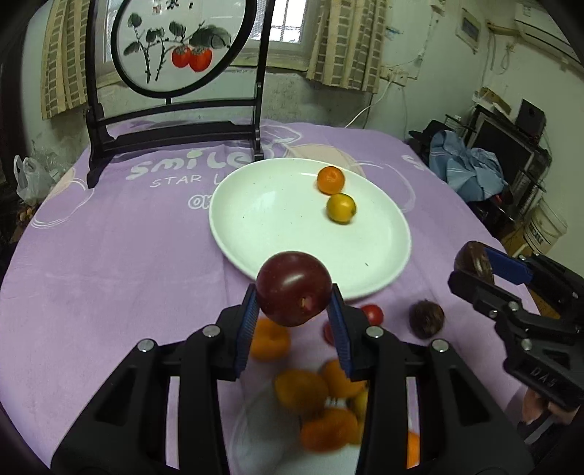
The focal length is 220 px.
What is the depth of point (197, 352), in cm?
6.4
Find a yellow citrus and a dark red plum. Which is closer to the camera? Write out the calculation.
Yellow citrus: at (341, 208), depth ≈ 28.0 cm
Dark red plum: at (294, 289), depth ≈ 9.6 cm
Comparison: 9.6 < 28.0
Closer to the camera: dark red plum
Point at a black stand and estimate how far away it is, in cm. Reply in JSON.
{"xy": [175, 139], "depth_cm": 36.6}
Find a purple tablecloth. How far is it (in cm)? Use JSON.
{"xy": [109, 256], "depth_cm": 20.4}
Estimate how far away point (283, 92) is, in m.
0.895
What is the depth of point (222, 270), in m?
0.224
